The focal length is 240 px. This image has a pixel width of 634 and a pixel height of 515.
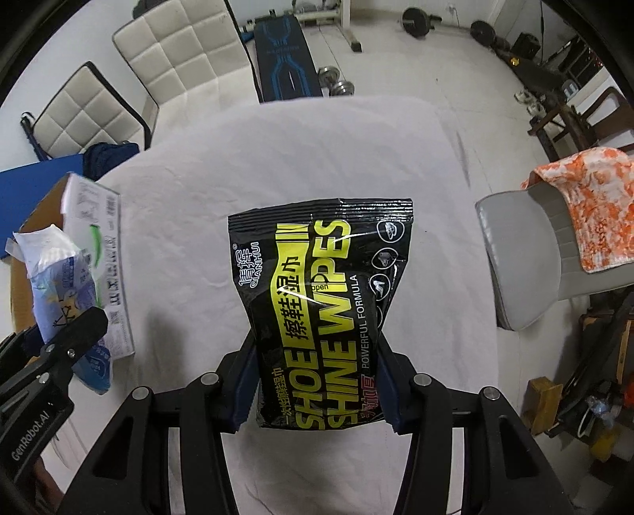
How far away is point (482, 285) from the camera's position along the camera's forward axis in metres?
0.243

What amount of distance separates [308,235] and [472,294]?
0.244m

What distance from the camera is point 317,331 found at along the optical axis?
0.300ft

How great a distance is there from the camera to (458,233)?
0.250m

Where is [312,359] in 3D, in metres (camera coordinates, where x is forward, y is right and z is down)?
(0.093, -0.001, 0.037)

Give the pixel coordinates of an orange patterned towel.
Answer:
(594, 206)

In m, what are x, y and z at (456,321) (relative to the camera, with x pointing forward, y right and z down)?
(0.241, 0.163, 0.061)

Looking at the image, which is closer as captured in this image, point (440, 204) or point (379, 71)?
point (440, 204)

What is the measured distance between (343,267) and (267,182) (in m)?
0.213

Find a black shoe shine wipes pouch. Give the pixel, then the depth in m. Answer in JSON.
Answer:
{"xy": [321, 293], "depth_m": 0.091}

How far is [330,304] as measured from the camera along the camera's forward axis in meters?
0.090

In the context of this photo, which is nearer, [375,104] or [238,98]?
[375,104]

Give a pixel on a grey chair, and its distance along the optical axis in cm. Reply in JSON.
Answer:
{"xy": [523, 246], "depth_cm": 51.7}

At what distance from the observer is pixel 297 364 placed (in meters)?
0.095

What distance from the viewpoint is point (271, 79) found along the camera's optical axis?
92.6 cm

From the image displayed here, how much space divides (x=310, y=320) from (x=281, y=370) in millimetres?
27

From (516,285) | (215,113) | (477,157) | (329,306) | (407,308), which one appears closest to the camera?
(329,306)

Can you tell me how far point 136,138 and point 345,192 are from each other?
0.908m

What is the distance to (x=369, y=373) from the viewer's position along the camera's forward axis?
9.1 cm

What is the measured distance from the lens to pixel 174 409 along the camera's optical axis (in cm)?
6.1
